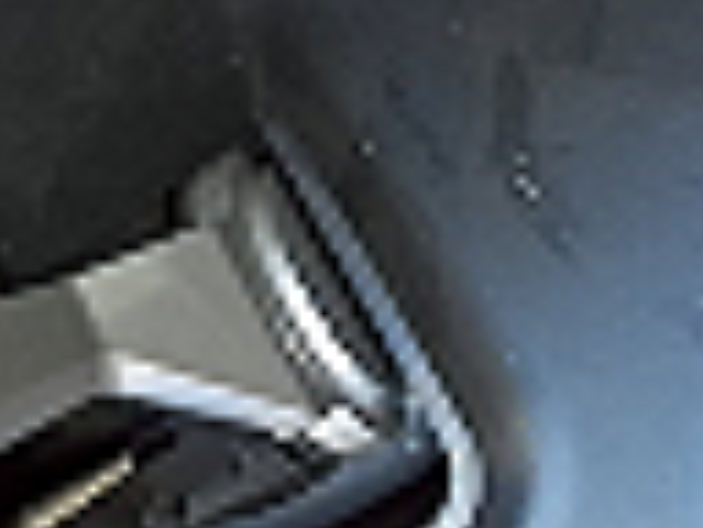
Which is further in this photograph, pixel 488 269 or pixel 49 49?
pixel 49 49

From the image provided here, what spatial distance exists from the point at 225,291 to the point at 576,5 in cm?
19.3

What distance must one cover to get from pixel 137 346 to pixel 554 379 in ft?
0.636

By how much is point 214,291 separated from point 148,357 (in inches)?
1.73

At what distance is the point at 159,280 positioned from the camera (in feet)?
0.934

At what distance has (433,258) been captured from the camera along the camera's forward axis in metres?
0.407

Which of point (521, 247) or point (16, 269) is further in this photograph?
point (16, 269)

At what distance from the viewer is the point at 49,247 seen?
479mm

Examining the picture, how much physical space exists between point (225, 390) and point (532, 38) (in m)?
0.203

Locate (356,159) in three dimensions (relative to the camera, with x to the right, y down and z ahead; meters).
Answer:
(0.002, -0.045, 0.415)

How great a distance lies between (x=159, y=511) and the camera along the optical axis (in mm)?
259

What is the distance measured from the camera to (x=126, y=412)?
27.8 centimetres

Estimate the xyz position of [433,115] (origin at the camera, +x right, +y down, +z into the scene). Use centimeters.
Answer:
(3.4, -6.3, 40.7)

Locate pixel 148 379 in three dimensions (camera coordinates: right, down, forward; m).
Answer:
(-0.057, 0.032, 0.266)

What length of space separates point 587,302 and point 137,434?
19.3cm

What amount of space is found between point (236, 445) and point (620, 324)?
172mm

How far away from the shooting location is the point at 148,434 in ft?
0.942

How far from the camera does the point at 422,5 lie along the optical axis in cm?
40.7

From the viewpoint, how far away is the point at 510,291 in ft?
1.313

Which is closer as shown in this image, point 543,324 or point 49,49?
point 543,324

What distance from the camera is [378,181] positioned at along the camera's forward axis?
412mm
